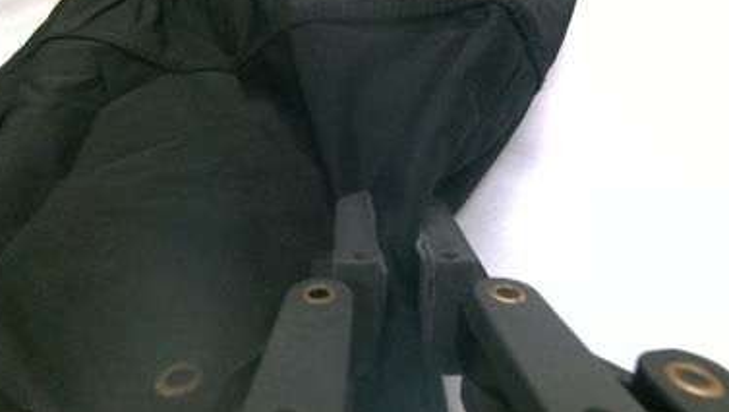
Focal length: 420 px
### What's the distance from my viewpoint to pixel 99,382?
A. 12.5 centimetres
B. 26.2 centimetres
A

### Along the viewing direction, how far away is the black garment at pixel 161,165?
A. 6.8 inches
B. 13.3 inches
A

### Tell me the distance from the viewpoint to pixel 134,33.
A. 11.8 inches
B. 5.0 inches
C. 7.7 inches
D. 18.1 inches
C

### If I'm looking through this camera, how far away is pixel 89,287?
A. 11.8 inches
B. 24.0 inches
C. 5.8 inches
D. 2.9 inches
C

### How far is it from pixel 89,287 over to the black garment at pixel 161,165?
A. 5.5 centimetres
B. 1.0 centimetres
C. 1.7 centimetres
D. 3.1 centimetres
A

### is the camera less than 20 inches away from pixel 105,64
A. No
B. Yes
B

